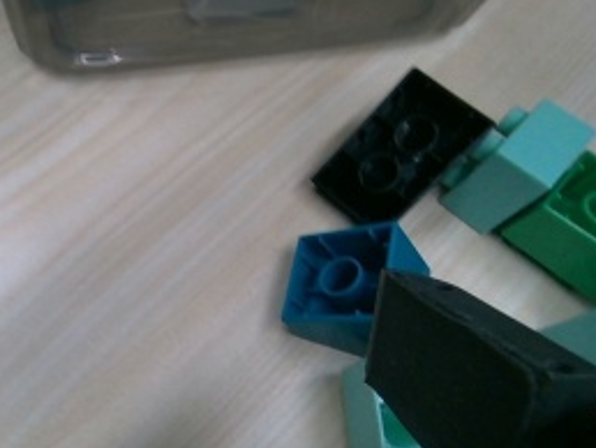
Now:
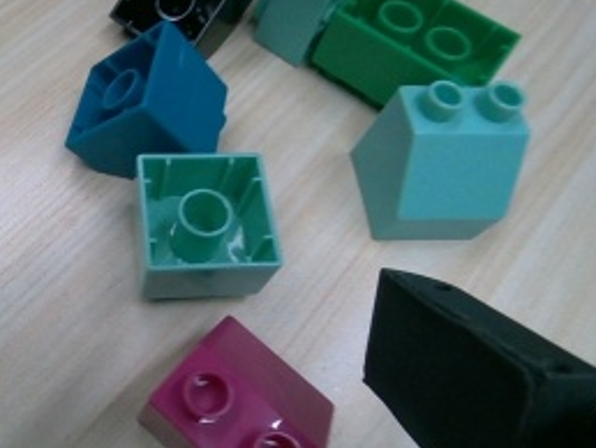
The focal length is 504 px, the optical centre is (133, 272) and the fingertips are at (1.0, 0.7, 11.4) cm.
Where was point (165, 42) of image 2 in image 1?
[395, 248]
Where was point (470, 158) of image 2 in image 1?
out of view
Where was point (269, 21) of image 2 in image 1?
[461, 193]
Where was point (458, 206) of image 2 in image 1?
out of view
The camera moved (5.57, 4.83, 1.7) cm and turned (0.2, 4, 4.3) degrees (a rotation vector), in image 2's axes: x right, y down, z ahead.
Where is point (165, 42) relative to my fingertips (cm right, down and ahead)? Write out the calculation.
Same point in image 1: (395, 248)
Lens distortion: small
Without the rotation = (395, 248) rotated by (-0.2, -4, -4.3) degrees = (349, 233)
Parallax in y = 233 - 42 = 191 px
Pixels from centre = 233 - 272 = -39 px
Depth = (focal length · move down - pixels from centre · move ahead) / parallax = (504 · 4.83 - (-39) · 1.7) / 191 = (2434.32 - (-66.3)) / 191 = 2500.62 / 191 = 13.1 cm
Right of the camera = (x - centre x) · depth / focal length = (165 - 133) · 13.1 / 504 = 0.8 cm
Down from the camera = (y - centre y) · depth / focal length = (42 - 272) · 13.1 / 504 = -6.0 cm
From the fingertips = (right, down, depth) - fingertips = (0.8, -6.0, 13.1) - (1.0, 0.7, 11.4) = (-0.2, -6.7, 1.7) cm
Would the fingertips close on that exact spot? no
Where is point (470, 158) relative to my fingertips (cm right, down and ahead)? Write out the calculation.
Same point in image 1: out of view, so can't triangulate
Depth by eye ≈ 13.0 cm
Right of the camera = (x - centre x) · depth / focal length = (470 - 133) · 13.0 / 504 = 8.7 cm
Down from the camera = (y - centre y) · depth / focal length = (158 - 272) · 13.0 / 504 = -2.9 cm
From the fingertips = (right, down, depth) - fingertips = (8.7, -2.9, 13.0) - (1.0, 0.7, 11.4) = (7.7, -3.6, 1.6) cm
Would the fingertips close on that exact spot? no
